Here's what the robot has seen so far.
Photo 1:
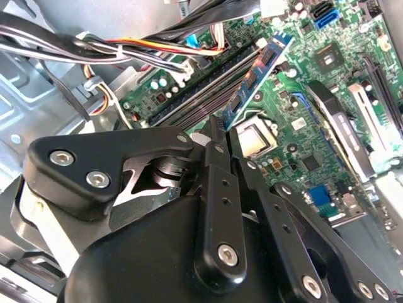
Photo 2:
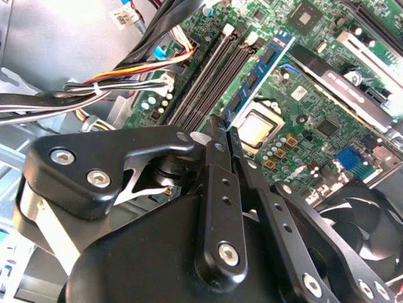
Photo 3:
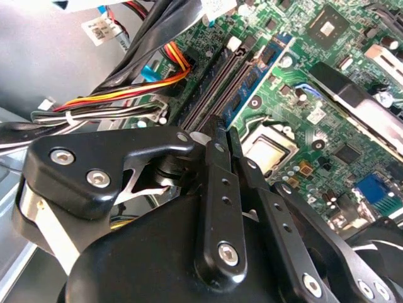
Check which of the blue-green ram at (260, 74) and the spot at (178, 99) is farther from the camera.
the spot at (178, 99)
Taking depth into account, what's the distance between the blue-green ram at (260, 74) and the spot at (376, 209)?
roughly 17.8 centimeters
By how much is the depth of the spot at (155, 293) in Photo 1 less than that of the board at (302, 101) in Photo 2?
19.9 centimeters
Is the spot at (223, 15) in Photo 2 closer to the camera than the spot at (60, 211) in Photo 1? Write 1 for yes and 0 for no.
0
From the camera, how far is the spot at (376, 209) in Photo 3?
roughly 23.1 centimeters
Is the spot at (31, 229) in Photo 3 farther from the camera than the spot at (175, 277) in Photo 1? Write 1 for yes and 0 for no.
1
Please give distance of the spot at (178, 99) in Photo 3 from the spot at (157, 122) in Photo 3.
roughly 2.7 centimeters
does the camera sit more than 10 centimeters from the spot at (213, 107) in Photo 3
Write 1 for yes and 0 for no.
1
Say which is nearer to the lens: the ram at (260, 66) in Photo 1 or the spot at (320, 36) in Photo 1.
the ram at (260, 66) in Photo 1
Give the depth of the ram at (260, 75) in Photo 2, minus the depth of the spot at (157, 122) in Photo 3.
-4.9 centimeters
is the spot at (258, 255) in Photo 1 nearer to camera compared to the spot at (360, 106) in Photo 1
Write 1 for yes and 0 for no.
1
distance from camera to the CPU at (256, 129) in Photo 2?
roughly 26.9 centimeters
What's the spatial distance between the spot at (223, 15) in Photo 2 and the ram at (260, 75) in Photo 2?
roughly 8.8 centimeters
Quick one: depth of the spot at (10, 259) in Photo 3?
roughly 17.9 centimeters
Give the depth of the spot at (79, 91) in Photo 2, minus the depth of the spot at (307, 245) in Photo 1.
9.2 centimeters
